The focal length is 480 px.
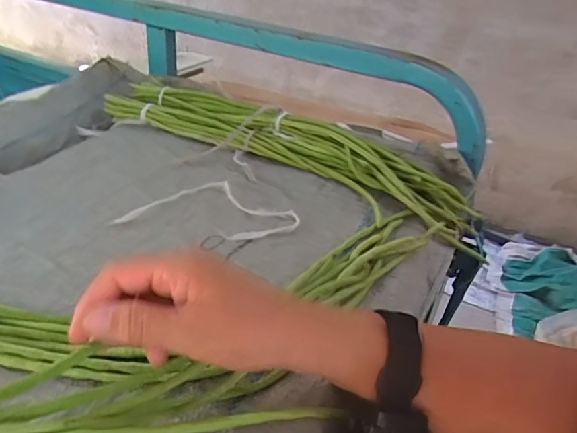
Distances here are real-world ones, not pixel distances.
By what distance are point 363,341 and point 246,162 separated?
0.350 metres

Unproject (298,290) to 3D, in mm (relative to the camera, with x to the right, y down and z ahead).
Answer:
(8, 61, 397)

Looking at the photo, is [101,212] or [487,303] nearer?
[101,212]

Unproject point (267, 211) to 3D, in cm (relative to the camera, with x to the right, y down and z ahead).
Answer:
(-2.1, -0.5, 50.3)

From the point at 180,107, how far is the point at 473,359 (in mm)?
514

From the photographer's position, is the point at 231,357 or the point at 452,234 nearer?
the point at 231,357

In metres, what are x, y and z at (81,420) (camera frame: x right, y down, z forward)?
(-0.105, 0.103, 0.243)

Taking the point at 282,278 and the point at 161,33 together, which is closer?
the point at 282,278

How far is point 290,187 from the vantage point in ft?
1.843

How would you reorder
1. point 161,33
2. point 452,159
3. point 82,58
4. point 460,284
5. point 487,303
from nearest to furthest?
1. point 452,159
2. point 460,284
3. point 161,33
4. point 487,303
5. point 82,58

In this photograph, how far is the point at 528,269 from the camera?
1819 mm

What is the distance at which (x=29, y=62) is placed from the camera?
0.899 meters

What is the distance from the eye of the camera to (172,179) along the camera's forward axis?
21.97 inches

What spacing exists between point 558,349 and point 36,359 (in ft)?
1.176

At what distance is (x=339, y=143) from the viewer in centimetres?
57.8

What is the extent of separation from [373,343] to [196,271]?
0.358ft

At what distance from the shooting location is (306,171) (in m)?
0.591

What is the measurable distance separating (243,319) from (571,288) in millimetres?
1820

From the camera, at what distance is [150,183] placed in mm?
552

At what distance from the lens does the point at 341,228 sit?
1.608ft

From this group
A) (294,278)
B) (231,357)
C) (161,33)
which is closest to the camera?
(231,357)

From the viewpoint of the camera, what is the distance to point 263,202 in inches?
20.24

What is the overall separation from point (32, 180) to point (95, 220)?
11.9 centimetres
